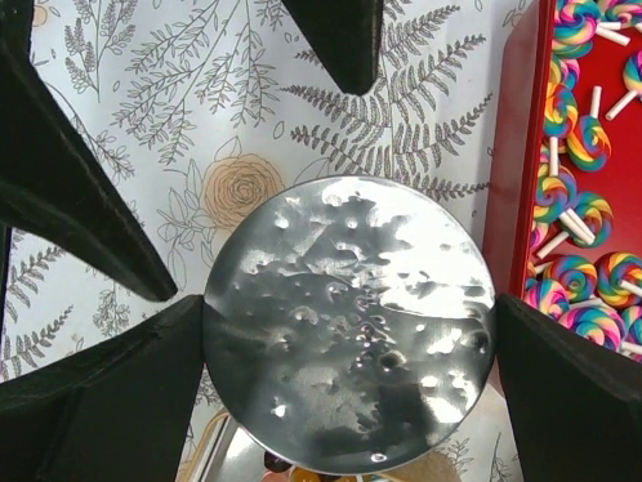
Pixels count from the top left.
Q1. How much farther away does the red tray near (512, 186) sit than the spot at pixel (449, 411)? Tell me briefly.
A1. It's 6.6 cm deeper.

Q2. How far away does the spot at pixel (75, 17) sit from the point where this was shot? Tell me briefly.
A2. Somewhere near 26.1 cm.

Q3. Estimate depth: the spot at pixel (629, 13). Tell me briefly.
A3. The camera is 21.3 cm from the spot at pixel (629, 13).

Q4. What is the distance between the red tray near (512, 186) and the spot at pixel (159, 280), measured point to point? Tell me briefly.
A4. Roughly 14.7 cm.

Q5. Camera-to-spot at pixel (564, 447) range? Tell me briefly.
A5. 9.4 cm, roughly.

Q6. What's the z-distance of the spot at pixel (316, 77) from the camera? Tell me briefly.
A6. Approximately 24.9 cm.

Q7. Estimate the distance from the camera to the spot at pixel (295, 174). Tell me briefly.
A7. Depth: 24.8 cm.

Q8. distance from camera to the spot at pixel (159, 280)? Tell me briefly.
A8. The depth is 11.4 cm.

